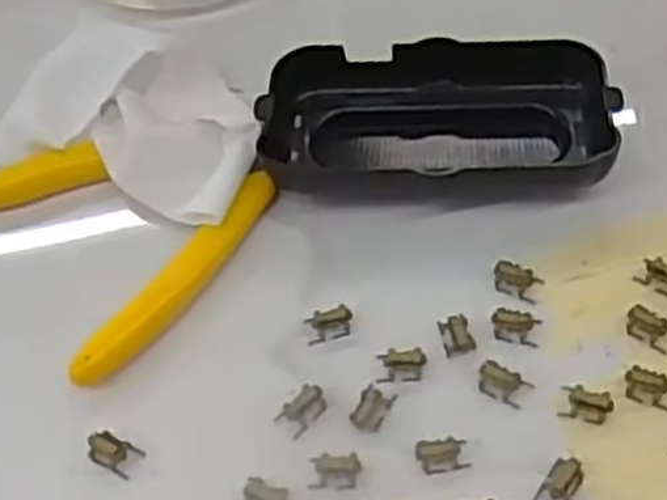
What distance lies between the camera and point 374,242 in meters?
0.31

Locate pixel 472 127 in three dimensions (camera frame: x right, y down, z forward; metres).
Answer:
(0.047, -0.041, 0.322)

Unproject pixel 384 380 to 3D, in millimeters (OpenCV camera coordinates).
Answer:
(15, 38, 280)

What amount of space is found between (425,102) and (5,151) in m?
0.14

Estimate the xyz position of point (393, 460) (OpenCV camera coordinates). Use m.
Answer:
(0.017, 0.058, 0.268)

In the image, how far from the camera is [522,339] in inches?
11.05

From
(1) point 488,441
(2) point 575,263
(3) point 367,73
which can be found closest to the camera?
(1) point 488,441

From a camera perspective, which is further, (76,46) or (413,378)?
(76,46)

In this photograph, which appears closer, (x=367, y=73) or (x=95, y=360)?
(x=95, y=360)

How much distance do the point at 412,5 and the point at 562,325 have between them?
0.15 meters

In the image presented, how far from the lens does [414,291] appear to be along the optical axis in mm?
295

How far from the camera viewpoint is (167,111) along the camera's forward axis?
328 mm

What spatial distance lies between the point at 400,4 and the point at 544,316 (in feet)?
0.48

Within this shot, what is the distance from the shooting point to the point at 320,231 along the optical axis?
1.016ft

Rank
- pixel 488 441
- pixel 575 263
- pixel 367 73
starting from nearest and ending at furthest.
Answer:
pixel 488 441, pixel 575 263, pixel 367 73

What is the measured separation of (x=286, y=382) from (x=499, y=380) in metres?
0.06

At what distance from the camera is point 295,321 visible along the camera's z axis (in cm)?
29.6

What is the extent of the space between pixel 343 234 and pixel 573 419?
0.09m

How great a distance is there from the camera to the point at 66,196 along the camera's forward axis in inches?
12.81

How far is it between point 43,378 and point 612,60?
216 mm

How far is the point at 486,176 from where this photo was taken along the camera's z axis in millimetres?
307

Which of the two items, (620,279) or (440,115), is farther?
(440,115)

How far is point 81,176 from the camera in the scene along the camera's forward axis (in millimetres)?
324
